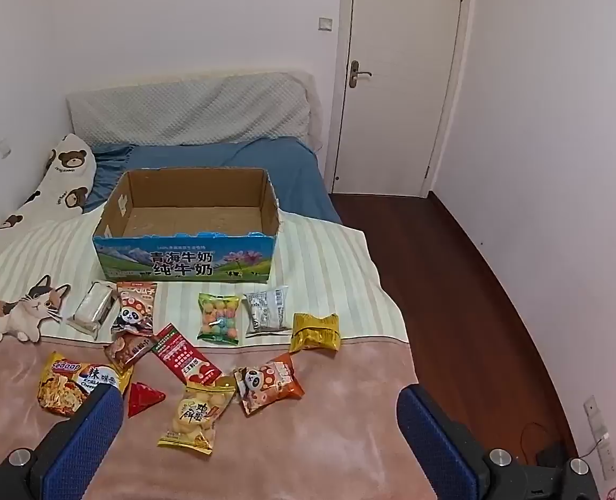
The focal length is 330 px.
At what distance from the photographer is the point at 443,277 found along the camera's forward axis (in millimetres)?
1917

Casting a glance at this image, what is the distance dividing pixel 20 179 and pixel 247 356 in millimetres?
1559

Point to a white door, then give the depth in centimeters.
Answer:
(401, 62), 190.5 centimeters

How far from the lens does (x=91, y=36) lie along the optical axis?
4.457 feet

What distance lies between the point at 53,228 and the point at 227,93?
146.1 centimetres

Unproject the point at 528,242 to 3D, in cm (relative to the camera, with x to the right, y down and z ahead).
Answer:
(130.7, -8.5, 162.3)

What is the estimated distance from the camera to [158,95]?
1.701m

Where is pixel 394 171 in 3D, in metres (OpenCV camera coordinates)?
(0.683, -0.625, 2.482)

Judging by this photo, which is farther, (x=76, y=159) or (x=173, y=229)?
(x=76, y=159)

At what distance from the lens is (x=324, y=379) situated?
0.521m

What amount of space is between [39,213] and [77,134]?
2.725 feet

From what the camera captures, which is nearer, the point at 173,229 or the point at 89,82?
the point at 173,229

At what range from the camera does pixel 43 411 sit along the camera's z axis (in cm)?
36.2

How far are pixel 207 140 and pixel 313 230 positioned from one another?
4.809 feet

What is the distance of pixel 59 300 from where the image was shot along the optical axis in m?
0.511

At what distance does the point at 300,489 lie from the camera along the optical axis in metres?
0.371

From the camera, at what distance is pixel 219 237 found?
56.0 centimetres

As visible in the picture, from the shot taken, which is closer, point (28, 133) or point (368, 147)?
point (28, 133)
